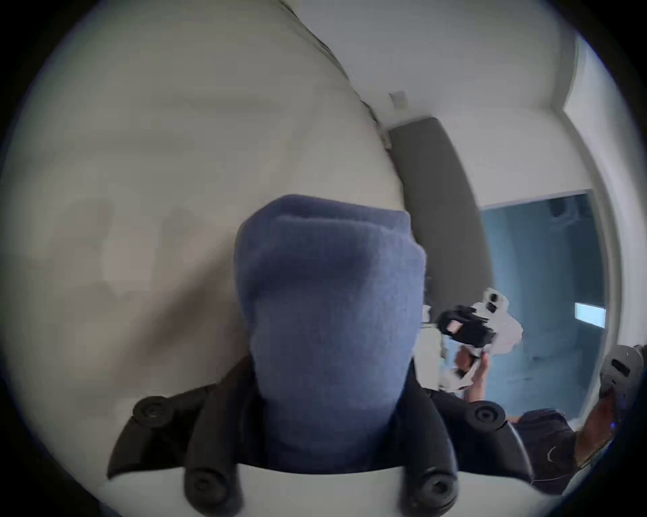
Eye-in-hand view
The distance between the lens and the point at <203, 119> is 0.112 m.
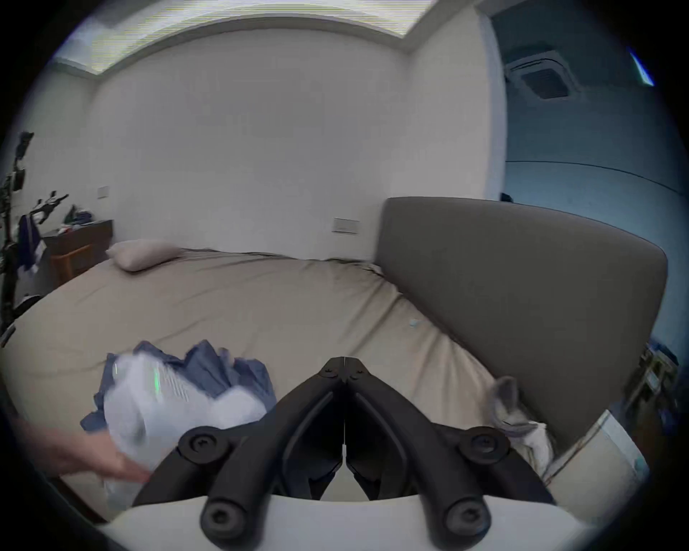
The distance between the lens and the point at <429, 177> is 0.974 m.
